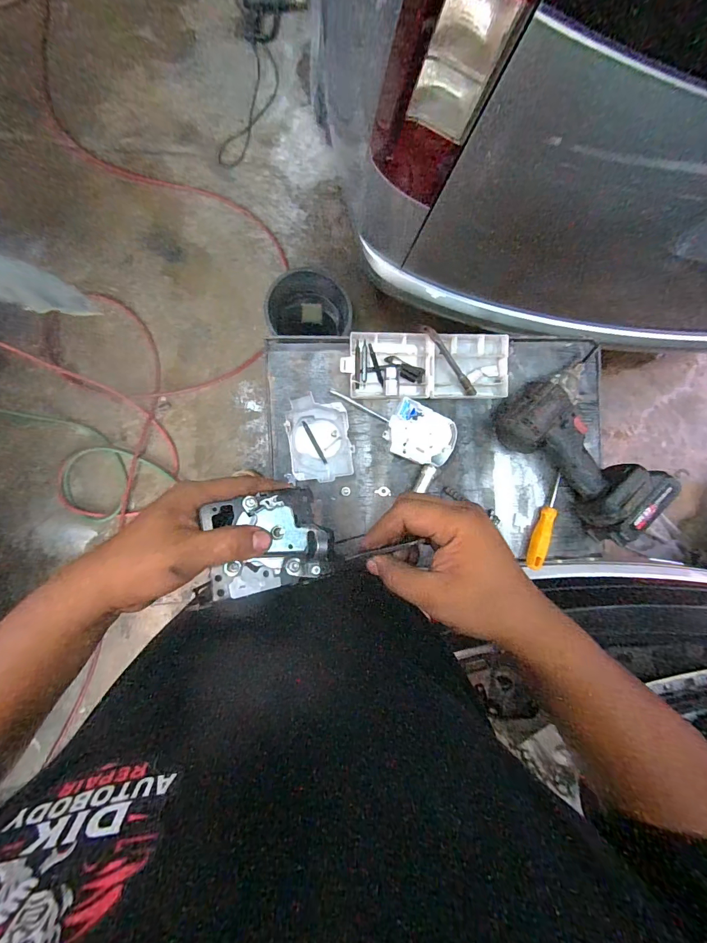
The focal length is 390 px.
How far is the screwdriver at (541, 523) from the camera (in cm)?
54.9
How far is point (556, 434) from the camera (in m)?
0.488
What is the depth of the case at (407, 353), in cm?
53.5
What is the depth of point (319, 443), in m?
0.500
